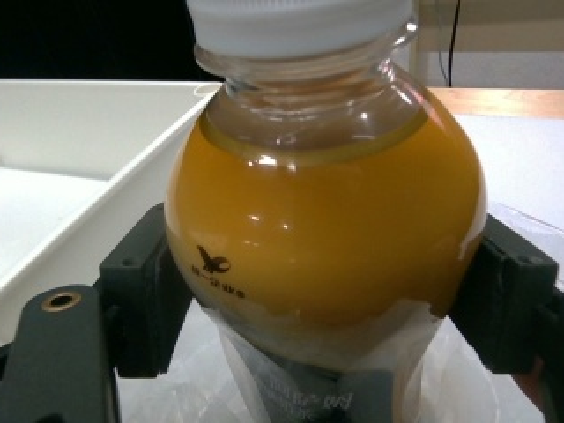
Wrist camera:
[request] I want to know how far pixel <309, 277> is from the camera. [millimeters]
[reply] About 61 millimeters.
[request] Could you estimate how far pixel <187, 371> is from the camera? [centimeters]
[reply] 18.1 centimeters or so.
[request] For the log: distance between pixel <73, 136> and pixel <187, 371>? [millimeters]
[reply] I get 229 millimeters.
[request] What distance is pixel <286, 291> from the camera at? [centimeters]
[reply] Looks like 6.2 centimeters.
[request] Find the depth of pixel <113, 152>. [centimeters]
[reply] Estimated at 30.7 centimeters.
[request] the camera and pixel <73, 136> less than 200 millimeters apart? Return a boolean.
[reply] False
